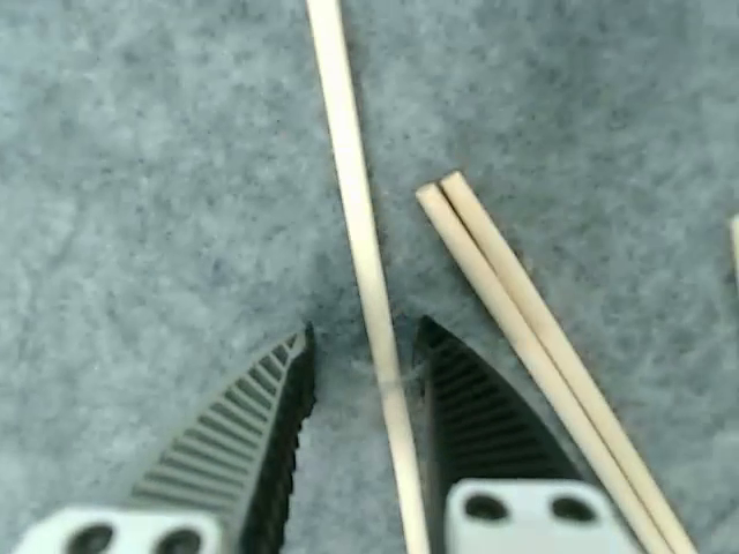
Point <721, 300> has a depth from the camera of 0.129 meters.
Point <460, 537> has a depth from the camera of 0.070 meters.
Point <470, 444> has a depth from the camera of 0.092 meters.
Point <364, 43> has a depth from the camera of 0.107 meters.
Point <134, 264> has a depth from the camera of 0.113 meters.
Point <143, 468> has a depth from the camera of 0.084 meters.
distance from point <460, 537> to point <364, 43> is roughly 0.091 meters
